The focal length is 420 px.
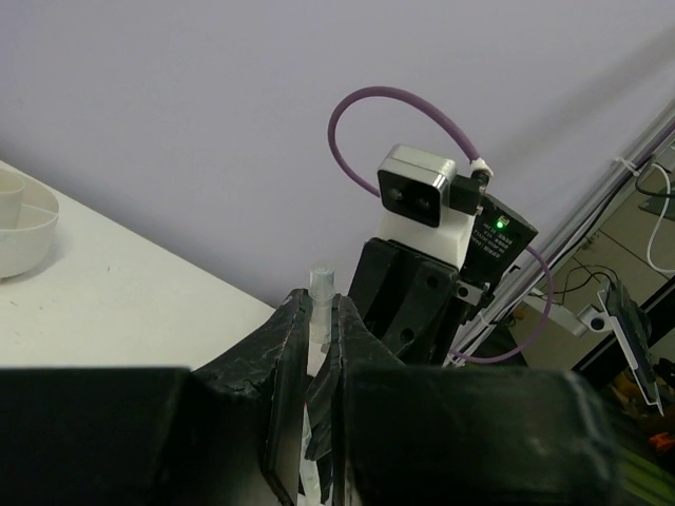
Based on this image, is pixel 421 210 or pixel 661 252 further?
pixel 661 252

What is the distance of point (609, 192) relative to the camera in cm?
67.9

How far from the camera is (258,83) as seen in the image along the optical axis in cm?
68.0

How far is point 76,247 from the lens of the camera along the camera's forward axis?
2.140ft

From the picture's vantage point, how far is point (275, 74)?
67.2 cm

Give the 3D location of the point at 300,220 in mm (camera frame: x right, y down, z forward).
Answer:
(-70, -67, 772)

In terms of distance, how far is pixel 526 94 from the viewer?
65.1 centimetres

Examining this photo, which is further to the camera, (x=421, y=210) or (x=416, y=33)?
(x=416, y=33)

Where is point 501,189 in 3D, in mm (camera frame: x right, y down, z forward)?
(284, -117, 716)

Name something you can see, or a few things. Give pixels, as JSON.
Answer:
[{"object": "short clear pen cap", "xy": [321, 290]}]

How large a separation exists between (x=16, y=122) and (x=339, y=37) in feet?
1.97

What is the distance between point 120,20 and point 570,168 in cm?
77.6

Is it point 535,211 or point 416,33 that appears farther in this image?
point 535,211

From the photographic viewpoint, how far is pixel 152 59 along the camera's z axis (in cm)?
67.8

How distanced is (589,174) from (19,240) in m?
0.84

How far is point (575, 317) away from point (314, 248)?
540mm

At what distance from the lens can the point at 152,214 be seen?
79.0 centimetres

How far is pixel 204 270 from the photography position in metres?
0.83
